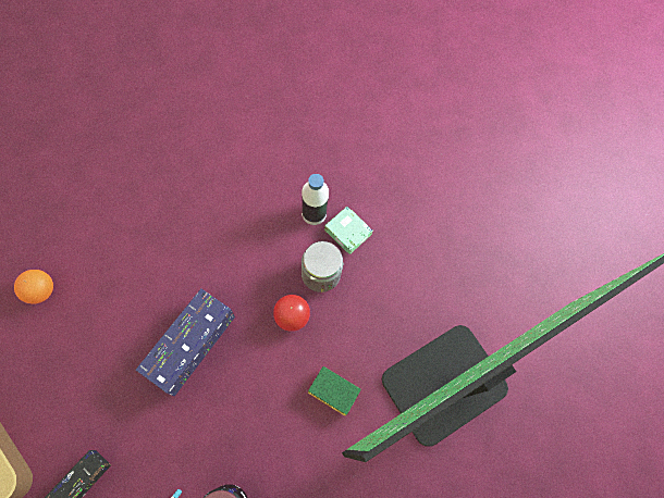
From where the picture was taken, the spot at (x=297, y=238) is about 117.0 cm away.
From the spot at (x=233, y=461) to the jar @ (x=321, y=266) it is 40.8 cm.
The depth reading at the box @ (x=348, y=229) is 115.5 cm.
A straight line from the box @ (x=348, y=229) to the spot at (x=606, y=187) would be 63.3 cm long.
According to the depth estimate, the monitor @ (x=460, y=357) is 108.7 cm from the camera.
